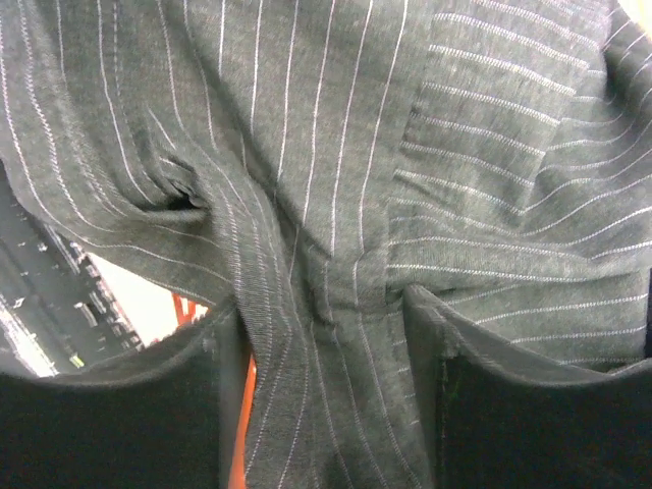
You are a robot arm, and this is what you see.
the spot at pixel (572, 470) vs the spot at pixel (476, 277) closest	The spot at pixel (572, 470).
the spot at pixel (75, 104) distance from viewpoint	12.6 cm.
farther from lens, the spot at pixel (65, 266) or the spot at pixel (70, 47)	The spot at pixel (65, 266).
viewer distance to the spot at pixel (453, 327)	9.9 cm.
